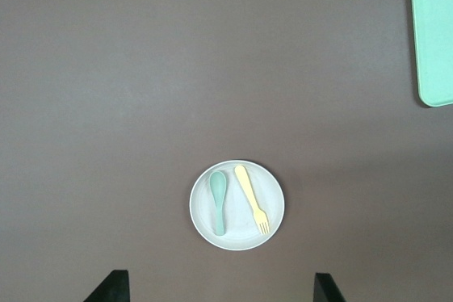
Is the plate at 242,236's width bigger than 40 cm? Answer yes or no.
=> No
Camera distance of the fork?
=> 67.5 cm or so.
What depth would a depth sensor at the camera report for the grey-green spoon?
=> I'd estimate 65.7 cm.
how far away is the plate at 242,236 from the camera in this shot
=> Looks like 68.8 cm.
What is the Euclidean distance between the plate at 242,236 and the grey-green spoon at 217,180?
=> Estimated: 13.9 cm.
